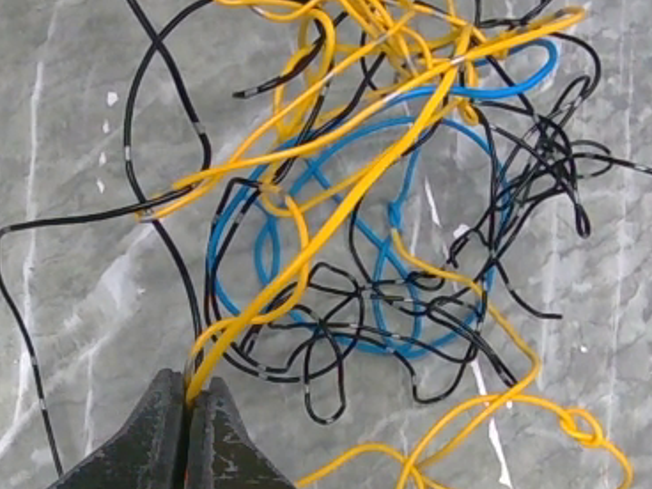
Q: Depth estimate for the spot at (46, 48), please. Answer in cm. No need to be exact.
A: 24 cm
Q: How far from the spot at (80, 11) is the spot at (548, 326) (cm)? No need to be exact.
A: 19 cm
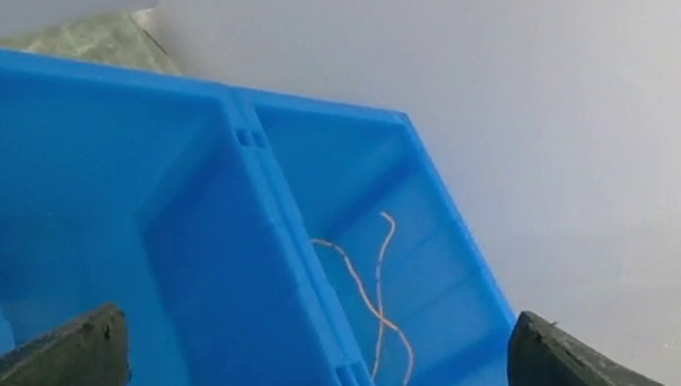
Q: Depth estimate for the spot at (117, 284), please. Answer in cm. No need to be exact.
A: 38 cm
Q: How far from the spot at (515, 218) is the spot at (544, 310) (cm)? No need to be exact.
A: 8 cm
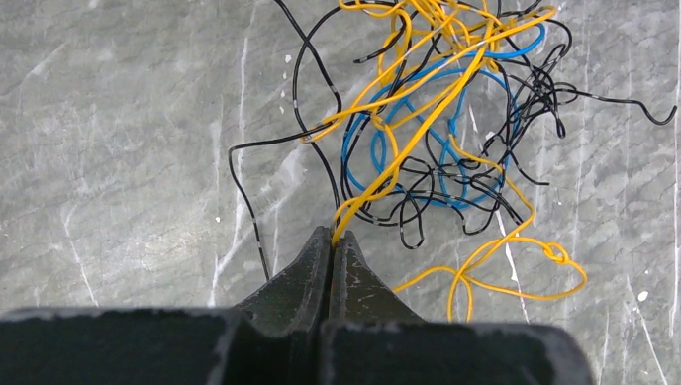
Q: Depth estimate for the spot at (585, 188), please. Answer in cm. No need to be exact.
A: 26 cm
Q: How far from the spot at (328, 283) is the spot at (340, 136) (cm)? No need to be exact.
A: 15 cm
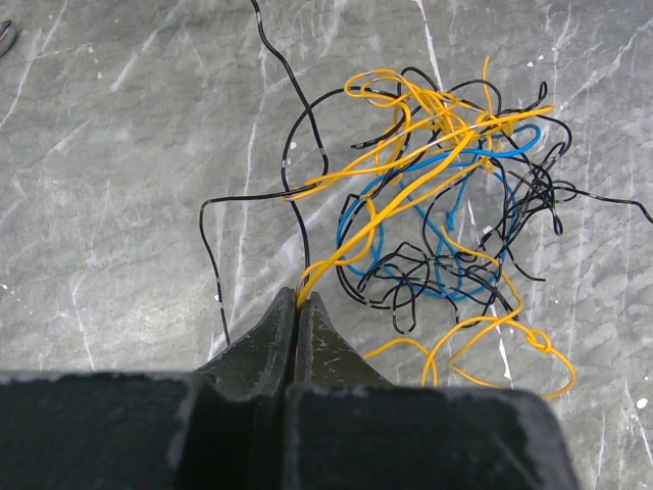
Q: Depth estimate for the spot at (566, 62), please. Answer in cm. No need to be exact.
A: 30 cm
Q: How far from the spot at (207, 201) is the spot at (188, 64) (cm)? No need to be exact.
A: 8 cm
